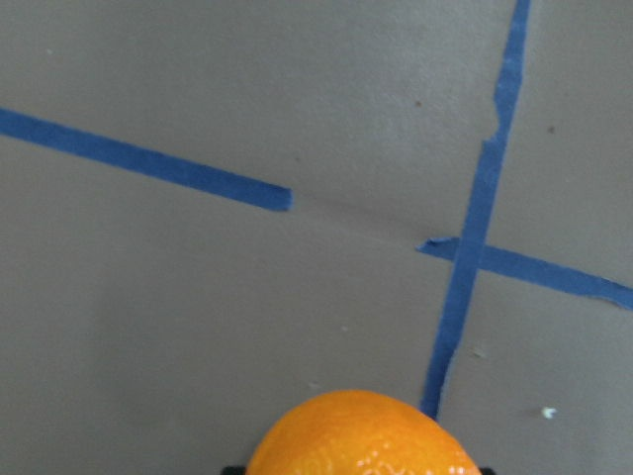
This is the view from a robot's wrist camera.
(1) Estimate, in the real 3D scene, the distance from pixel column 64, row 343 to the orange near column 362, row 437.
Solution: 11.5 centimetres
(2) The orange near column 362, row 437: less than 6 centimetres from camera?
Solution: nope
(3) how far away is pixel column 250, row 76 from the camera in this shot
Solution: 18.1 centimetres
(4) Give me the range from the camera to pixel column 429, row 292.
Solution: 17.9 centimetres
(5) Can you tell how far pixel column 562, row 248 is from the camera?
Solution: 18.3 centimetres
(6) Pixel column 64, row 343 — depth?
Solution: 17.0 centimetres
